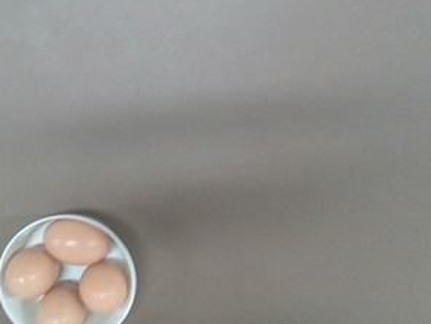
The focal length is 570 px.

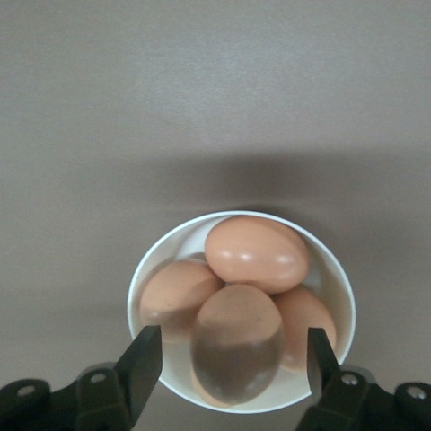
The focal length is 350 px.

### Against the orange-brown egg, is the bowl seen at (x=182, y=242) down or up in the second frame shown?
up

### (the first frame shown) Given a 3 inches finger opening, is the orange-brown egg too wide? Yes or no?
no

